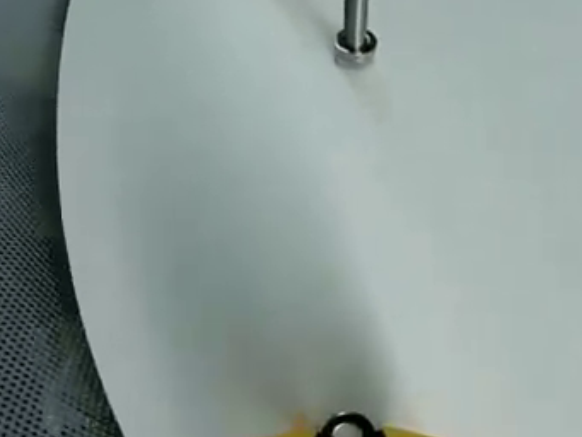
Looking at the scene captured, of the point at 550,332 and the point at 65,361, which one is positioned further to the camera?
the point at 65,361

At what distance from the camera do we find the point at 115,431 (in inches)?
5.12

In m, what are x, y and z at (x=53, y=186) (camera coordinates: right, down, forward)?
(-0.136, -0.023, 0.175)

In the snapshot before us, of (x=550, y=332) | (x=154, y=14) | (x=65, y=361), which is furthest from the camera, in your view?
(x=154, y=14)

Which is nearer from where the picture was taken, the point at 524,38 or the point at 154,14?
the point at 524,38

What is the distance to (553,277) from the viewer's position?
0.398ft

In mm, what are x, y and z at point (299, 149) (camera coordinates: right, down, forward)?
(3, -29, 152)

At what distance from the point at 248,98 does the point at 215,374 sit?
12.2cm

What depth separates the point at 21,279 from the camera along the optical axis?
15.3cm

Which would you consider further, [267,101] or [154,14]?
[154,14]

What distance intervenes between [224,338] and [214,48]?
0.147 m

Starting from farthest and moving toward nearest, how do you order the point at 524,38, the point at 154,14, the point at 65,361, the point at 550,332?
the point at 154,14
the point at 524,38
the point at 65,361
the point at 550,332

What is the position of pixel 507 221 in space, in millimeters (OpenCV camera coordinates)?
(90, -2, 131)

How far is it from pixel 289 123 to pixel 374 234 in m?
0.062

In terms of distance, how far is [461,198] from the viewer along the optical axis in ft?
0.448

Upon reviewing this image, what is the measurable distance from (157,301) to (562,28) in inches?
11.22

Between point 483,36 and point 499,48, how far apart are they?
11mm

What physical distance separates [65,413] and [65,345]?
0.111 feet

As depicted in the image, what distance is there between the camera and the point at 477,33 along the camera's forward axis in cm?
16.5

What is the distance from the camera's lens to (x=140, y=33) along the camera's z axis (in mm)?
195

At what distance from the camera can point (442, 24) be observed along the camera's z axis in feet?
0.553

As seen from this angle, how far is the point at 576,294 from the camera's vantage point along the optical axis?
11.8cm

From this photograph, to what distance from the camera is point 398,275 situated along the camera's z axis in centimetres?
13.0
